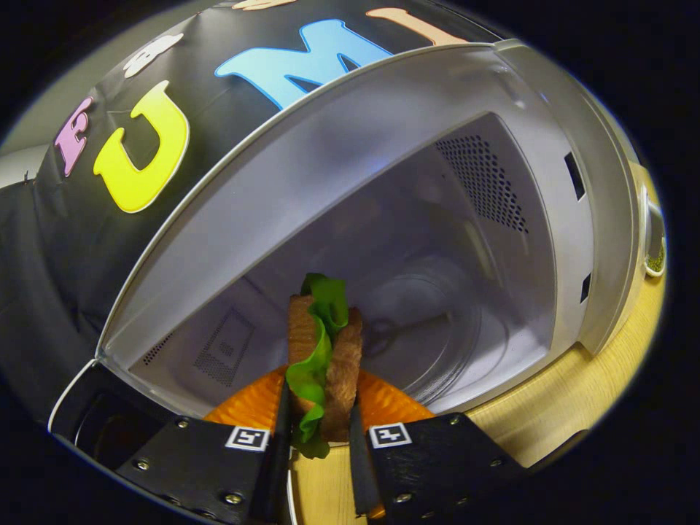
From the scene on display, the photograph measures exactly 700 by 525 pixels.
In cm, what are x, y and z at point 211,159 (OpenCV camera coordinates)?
(-24.1, -21.5, 33.0)

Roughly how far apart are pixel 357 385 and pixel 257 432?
0.064 meters

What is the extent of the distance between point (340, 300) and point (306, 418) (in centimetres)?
6.9

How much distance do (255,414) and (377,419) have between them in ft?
0.168

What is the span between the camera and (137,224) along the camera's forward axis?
347 mm

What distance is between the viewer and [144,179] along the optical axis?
309 millimetres

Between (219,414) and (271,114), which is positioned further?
(271,114)

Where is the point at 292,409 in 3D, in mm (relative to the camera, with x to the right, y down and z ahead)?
(-24, 78, 87)

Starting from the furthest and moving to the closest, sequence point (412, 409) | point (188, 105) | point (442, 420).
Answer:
point (188, 105) > point (412, 409) > point (442, 420)

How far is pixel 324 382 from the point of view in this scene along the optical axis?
9.7 centimetres

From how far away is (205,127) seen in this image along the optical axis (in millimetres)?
307

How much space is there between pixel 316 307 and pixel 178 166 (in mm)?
423

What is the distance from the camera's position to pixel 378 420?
3.03 inches

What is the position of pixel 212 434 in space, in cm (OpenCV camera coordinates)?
(-4.2, 6.6, 4.7)

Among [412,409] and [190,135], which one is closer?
[412,409]

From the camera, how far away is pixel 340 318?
4.53 inches

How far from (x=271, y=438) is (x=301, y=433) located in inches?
1.24

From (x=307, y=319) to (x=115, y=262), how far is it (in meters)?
0.609

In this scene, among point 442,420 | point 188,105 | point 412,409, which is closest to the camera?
point 442,420

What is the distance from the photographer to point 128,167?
0.966 ft

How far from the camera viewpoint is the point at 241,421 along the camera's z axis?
0.065m

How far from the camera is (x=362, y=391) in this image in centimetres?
10.3

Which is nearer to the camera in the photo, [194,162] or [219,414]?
[219,414]
